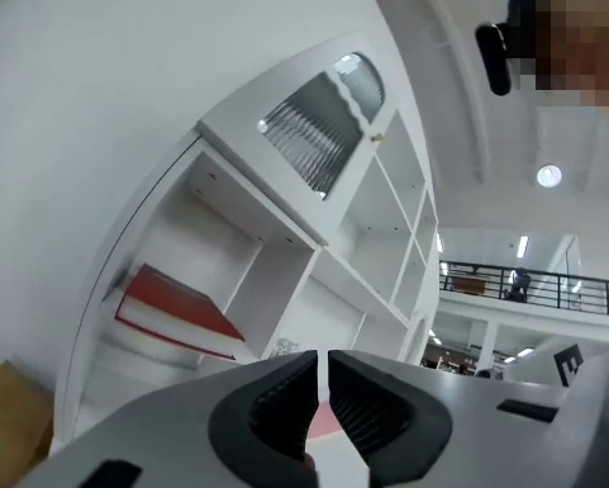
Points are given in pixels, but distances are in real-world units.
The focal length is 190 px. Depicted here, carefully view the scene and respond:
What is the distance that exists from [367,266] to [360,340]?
0.40 m

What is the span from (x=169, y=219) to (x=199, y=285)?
172mm

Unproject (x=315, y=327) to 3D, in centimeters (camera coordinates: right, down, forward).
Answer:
(4.1, 32.3, 69.4)

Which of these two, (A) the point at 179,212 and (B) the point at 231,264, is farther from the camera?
(B) the point at 231,264

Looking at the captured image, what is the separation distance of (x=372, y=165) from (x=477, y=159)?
3836 millimetres

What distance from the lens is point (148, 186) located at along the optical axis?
193mm

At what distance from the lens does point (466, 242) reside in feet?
12.95

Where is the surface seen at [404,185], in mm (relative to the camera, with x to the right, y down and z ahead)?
(477, -289, 837)

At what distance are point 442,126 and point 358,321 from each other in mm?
3567

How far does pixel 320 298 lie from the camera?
709mm

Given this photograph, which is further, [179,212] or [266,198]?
[179,212]

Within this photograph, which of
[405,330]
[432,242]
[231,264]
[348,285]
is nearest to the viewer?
[231,264]

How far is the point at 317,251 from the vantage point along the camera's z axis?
0.37 metres

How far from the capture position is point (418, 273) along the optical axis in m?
0.85

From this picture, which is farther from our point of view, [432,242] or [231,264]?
[432,242]

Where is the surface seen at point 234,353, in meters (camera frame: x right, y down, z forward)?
(-0.113, 0.170, 0.267)

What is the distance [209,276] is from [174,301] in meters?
0.21

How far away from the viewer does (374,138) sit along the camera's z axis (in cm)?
44.2

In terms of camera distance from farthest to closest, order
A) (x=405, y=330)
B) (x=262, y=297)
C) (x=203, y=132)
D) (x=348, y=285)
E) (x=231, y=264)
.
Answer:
(x=405, y=330) → (x=348, y=285) → (x=231, y=264) → (x=262, y=297) → (x=203, y=132)

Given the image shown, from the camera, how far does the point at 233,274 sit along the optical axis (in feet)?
1.64

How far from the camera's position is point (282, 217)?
0.32m

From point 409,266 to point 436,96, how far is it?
3.06m

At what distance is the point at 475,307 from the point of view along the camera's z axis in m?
2.68
